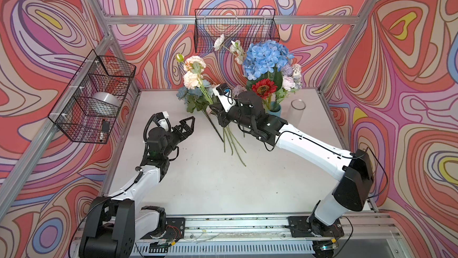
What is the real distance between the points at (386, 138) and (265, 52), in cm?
61.3
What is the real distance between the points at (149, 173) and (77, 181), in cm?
39.3
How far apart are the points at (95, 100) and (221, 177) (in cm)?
59.7
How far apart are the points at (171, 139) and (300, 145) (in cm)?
45.5
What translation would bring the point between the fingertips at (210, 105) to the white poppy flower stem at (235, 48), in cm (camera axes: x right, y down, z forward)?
10.0, -23.8, 6.4
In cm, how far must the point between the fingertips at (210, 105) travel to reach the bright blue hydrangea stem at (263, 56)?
26.3
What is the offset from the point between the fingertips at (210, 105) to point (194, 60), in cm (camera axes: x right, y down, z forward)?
-5.0, -15.4, -7.2
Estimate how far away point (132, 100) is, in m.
1.229
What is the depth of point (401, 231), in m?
0.737
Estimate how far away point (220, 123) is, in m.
0.675
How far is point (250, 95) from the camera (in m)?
0.573
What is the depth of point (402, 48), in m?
0.733
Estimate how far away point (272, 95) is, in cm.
83.2
